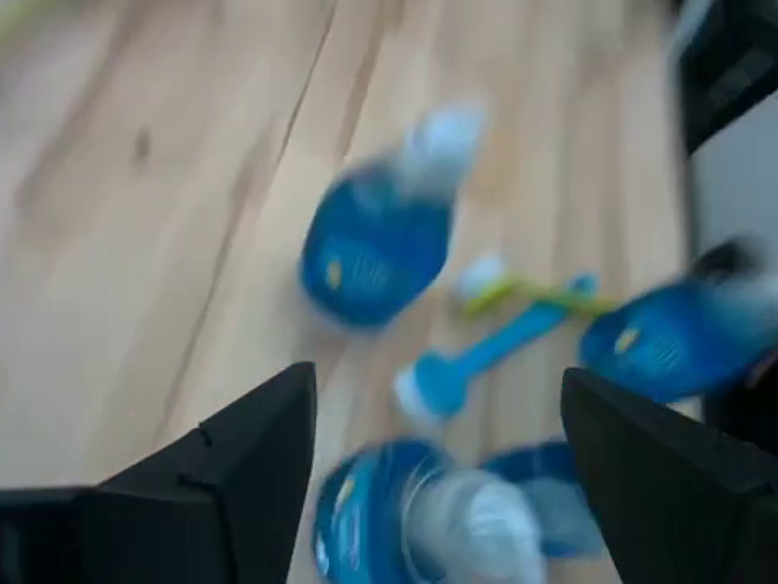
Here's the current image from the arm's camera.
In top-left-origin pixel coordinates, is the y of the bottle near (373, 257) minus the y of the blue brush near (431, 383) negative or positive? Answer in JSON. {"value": "negative"}
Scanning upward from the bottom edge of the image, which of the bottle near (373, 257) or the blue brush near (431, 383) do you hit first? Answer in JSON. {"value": "the blue brush"}
